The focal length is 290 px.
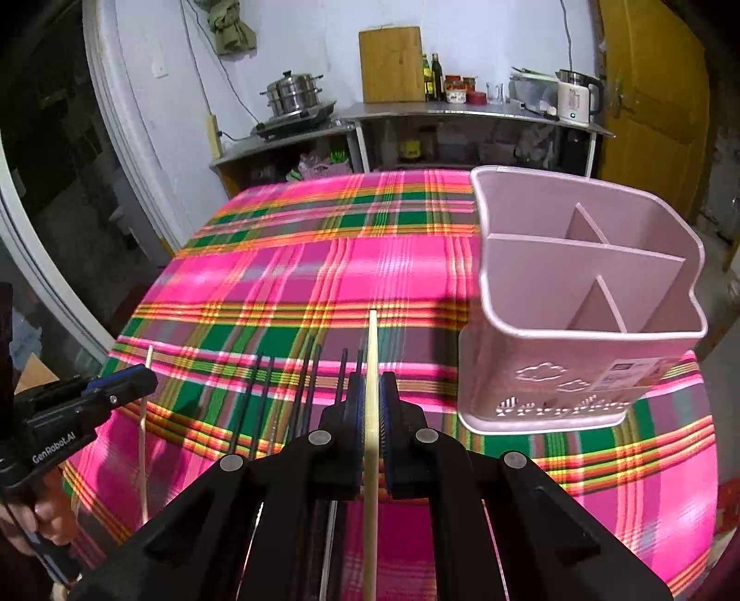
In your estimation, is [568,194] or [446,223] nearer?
[568,194]

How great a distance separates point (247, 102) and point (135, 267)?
1825 mm

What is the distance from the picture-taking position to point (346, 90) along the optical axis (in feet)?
3.91

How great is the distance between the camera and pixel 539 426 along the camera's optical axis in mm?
160

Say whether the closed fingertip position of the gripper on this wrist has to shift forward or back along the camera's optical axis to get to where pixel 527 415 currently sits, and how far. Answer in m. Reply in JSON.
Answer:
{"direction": "forward", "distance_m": 0.027}

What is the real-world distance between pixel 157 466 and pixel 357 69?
1.68 metres

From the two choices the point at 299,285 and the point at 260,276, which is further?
the point at 260,276

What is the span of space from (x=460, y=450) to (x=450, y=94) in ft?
4.88

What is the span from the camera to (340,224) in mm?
380

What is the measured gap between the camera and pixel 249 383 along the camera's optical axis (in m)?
0.23

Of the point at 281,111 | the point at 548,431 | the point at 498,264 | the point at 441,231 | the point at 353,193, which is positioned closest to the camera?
the point at 498,264

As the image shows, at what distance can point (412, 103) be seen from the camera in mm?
1071

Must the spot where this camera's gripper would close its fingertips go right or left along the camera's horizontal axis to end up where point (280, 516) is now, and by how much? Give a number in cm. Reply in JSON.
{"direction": "left", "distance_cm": 2.1}

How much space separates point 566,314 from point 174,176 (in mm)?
1388

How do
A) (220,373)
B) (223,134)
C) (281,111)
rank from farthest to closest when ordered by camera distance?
(223,134) → (281,111) → (220,373)

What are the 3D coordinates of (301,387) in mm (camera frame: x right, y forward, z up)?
(-54, 220, -62)

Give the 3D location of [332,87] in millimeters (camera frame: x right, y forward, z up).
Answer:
(-194, 1185, 1210)

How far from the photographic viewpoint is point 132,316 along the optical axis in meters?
0.34

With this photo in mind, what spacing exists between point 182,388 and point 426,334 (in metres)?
0.25

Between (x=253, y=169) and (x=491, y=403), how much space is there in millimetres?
1548

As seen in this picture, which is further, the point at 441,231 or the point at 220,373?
the point at 441,231

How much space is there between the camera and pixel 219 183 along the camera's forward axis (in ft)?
3.97

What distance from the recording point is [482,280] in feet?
0.39

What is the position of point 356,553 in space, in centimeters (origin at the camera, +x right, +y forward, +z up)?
(-0.7, 13.2, -15.4)

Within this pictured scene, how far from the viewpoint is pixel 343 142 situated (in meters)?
1.06

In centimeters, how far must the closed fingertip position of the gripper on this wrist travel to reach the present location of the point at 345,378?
9.8

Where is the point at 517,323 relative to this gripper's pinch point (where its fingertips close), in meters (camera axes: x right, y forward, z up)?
(0.087, 0.022, 0.029)
